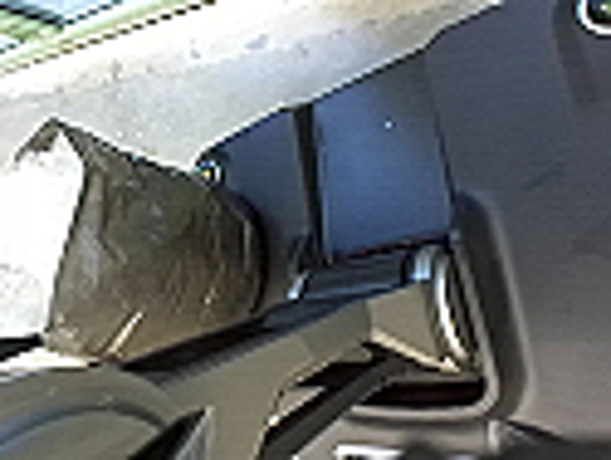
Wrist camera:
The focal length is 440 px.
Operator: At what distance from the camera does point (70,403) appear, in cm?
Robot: I'd say 15.3 cm.
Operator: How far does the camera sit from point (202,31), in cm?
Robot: I'd estimate 103.5 cm.
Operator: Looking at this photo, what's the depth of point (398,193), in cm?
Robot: Somewhere near 55.4 cm.
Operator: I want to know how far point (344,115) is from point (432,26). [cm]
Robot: Around 27.8 cm, point to point.
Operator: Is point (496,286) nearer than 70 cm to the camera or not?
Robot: Yes
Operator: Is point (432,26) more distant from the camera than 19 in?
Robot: Yes
